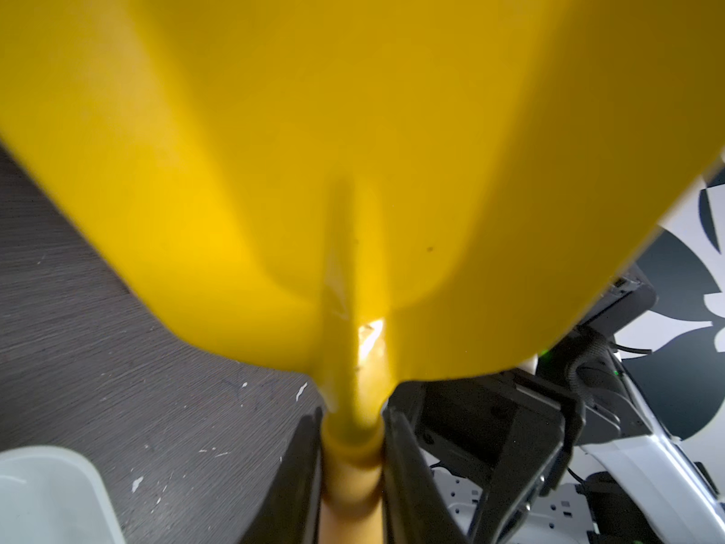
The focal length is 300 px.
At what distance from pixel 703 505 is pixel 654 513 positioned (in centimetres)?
3.1

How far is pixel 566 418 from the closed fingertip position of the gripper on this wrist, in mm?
123

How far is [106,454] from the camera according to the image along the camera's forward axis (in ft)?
0.830

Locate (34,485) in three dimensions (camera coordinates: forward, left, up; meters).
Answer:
(0.211, 0.240, -0.146)

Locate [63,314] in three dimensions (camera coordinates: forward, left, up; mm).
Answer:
(244, 256, -34)

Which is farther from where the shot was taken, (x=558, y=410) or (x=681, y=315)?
(x=681, y=315)

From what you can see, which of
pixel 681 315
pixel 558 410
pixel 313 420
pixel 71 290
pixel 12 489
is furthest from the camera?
pixel 681 315

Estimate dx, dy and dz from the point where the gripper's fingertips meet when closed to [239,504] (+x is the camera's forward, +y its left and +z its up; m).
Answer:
(0.258, 0.140, -0.208)

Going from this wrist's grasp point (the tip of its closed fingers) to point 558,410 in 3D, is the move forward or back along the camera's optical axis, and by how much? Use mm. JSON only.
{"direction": "forward", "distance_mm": 51}

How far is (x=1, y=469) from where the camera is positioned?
19.7 centimetres

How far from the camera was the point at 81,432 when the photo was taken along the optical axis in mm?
240

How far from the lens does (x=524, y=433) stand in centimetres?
14.2

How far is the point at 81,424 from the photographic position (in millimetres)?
241

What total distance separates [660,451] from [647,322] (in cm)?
44.3

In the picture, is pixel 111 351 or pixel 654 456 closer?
pixel 654 456

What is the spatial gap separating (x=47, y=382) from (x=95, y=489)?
9.2 centimetres

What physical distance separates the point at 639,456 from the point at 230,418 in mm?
389

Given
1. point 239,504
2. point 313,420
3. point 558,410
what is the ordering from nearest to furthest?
point 313,420 < point 558,410 < point 239,504

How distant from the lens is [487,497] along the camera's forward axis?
13.0cm

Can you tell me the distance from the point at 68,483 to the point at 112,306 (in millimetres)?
134

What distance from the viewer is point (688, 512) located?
0.248 metres

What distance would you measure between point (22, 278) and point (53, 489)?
0.154 m

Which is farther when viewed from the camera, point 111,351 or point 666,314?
point 666,314

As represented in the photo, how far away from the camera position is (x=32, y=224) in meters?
0.237

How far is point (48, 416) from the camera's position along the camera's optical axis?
0.738ft

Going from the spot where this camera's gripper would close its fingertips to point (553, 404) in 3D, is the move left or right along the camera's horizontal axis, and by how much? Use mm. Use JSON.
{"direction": "right", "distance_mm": 95}

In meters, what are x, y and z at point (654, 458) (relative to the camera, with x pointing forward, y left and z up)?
(0.238, -0.212, -0.127)
